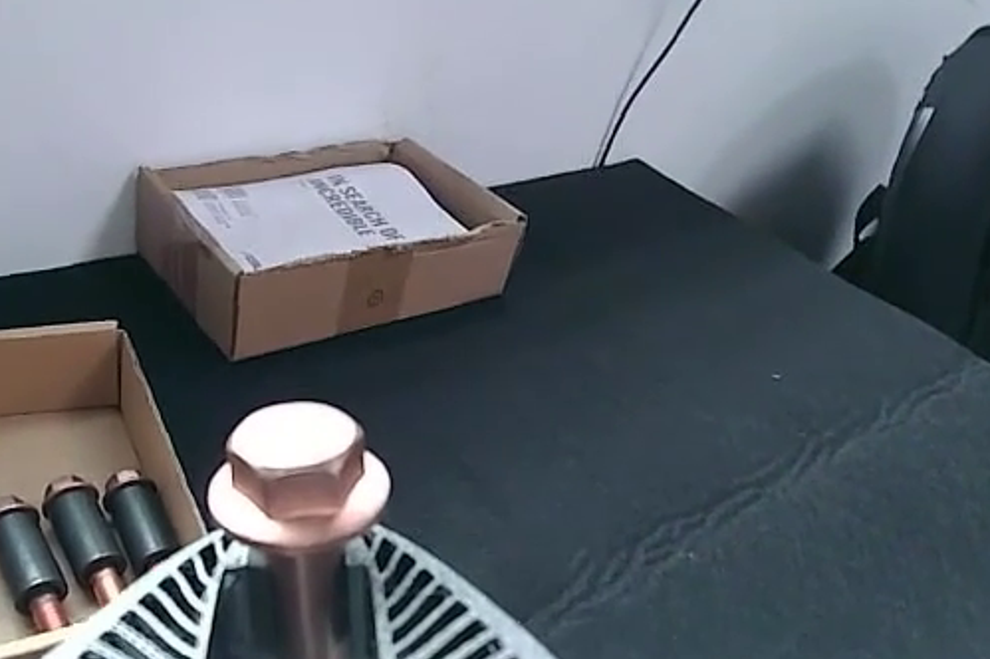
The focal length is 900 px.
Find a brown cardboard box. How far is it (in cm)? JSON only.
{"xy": [256, 312], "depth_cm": 43.4}
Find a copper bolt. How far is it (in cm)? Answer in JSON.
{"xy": [300, 489], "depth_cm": 10.8}
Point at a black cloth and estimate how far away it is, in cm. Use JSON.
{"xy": [737, 485], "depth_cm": 45.4}
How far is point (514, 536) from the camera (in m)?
0.391
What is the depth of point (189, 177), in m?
0.478
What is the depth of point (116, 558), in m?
0.317
